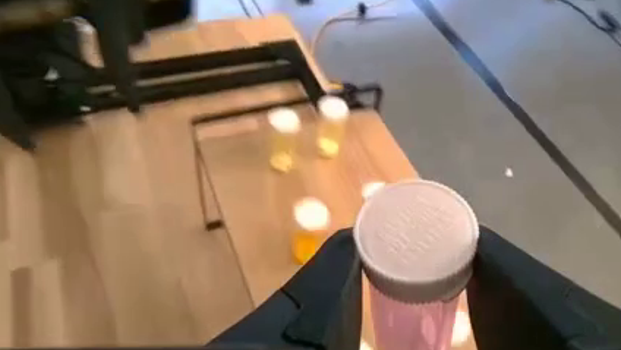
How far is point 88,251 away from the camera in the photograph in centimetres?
56.0

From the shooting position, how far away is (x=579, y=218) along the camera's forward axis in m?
1.711

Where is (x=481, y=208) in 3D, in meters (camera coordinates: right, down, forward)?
(0.636, 0.126, 1.701)

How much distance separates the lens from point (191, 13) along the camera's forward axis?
29.6 cm

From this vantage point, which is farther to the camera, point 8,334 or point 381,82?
point 381,82

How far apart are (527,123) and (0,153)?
77.22 inches

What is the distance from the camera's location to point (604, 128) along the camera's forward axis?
2058 millimetres

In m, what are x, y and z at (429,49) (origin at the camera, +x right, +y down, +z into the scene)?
(0.598, -0.630, 2.299)

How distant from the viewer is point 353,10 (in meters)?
2.440

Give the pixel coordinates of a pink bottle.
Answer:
[415,286]

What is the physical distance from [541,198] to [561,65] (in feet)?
3.242

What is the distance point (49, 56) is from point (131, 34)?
43mm

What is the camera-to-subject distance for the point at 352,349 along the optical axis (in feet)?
0.271

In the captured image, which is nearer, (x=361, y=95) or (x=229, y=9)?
(x=361, y=95)

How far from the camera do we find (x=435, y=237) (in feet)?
0.306

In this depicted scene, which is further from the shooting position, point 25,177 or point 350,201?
point 25,177

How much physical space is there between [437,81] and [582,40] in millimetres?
1073

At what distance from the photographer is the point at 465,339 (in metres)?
0.376
